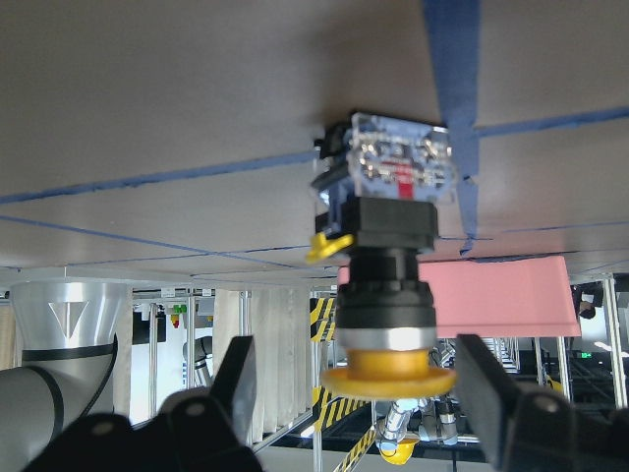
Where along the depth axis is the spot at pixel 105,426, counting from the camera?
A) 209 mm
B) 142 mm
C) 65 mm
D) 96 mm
D) 96 mm
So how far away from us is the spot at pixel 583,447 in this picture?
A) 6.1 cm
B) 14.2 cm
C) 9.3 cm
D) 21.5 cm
C) 9.3 cm
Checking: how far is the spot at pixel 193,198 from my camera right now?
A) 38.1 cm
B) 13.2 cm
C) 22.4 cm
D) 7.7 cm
C) 22.4 cm
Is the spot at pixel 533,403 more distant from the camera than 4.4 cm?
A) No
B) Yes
B) Yes
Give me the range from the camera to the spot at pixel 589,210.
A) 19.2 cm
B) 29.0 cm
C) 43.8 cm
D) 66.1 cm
B) 29.0 cm
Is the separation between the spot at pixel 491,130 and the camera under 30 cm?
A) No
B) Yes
B) Yes
